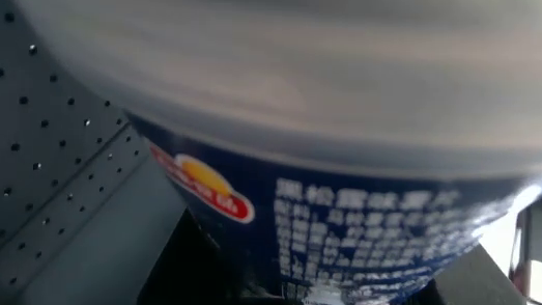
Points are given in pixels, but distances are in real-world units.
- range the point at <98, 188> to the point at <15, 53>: 0.15 meters
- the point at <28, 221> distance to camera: 0.28 meters
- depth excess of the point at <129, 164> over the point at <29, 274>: 0.06 meters
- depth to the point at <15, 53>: 0.22 meters
